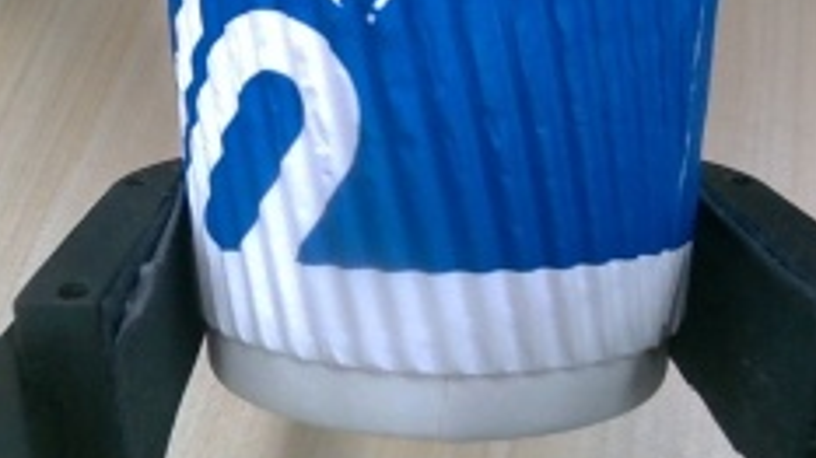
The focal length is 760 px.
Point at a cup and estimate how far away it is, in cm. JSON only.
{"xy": [439, 5], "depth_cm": 5.9}
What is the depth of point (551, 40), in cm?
6.0
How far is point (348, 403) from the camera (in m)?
0.069
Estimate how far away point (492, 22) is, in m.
0.059
